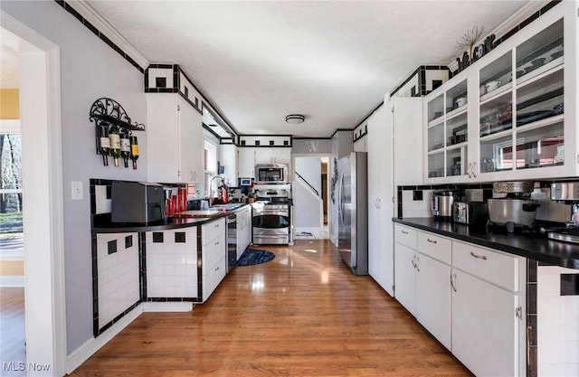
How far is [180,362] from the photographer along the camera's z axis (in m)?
1.72

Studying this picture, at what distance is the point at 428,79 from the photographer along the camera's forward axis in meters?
2.61

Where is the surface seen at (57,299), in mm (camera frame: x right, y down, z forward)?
(-1423, 682, 1542)

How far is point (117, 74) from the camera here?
216cm

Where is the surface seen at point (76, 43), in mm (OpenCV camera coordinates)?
(-1457, -990, 1721)

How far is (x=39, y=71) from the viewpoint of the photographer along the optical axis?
1.50 m

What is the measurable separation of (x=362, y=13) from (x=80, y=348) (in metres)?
3.06

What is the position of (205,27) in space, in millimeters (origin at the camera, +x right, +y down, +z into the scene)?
(-659, -1269, 1981)

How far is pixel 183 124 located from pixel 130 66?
2.20 feet

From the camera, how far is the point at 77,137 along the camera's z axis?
1.72 m

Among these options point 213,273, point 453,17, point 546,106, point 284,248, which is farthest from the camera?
point 284,248

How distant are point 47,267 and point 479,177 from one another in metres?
3.00

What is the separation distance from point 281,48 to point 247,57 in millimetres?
372

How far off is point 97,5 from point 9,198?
2.83 metres

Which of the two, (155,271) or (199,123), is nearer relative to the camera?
(155,271)

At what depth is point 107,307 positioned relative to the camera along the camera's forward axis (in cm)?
197

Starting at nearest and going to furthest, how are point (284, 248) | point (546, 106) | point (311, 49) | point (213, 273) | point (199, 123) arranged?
point (546, 106), point (311, 49), point (213, 273), point (199, 123), point (284, 248)

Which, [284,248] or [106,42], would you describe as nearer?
[106,42]

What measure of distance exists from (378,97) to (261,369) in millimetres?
3433

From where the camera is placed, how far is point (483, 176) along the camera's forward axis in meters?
1.91

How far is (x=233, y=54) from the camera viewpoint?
2383mm

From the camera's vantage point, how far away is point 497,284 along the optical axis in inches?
53.1

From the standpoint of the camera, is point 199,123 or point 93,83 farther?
point 199,123
